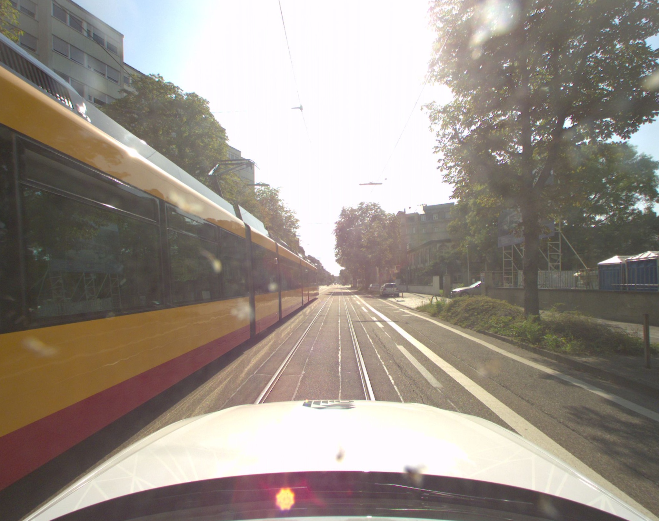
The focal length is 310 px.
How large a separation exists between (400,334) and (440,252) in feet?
148

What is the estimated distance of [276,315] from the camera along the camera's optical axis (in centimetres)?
1002

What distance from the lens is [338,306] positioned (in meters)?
19.6

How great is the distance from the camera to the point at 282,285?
11.5 meters

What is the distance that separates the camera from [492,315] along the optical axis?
33.6 ft

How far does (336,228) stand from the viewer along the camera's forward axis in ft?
187

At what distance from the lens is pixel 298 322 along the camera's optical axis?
39.3 feet

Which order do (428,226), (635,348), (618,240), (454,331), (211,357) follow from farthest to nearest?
1. (428,226)
2. (618,240)
3. (454,331)
4. (635,348)
5. (211,357)

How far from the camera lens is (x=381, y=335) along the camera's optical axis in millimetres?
8773

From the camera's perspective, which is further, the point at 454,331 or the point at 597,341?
the point at 454,331

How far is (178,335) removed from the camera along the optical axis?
156 inches

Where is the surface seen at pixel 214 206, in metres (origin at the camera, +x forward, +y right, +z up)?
(5.52, -2.03, 0.93)

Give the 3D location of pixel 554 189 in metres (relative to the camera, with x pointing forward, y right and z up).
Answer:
(8.20, 5.72, 1.77)

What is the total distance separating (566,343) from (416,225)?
7568 centimetres

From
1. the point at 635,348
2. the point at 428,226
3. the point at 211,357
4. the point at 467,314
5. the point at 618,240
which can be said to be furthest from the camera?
the point at 428,226

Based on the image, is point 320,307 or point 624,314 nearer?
point 624,314

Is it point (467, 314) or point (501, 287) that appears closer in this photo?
point (467, 314)

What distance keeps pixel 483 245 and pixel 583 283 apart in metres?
17.0

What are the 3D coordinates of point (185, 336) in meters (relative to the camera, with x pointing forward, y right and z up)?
(4.14, -1.95, -1.02)

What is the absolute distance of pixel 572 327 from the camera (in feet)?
23.5

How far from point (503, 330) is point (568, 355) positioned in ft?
8.71

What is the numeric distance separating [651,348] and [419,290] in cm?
3091

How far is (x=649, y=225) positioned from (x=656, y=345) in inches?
1249
